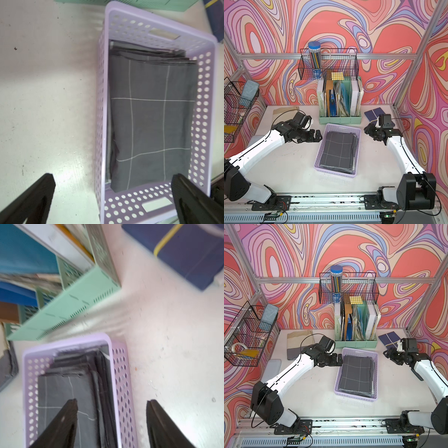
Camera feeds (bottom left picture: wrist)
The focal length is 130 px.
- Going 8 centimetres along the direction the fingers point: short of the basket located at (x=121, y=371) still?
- yes
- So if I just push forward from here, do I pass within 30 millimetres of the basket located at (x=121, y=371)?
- no
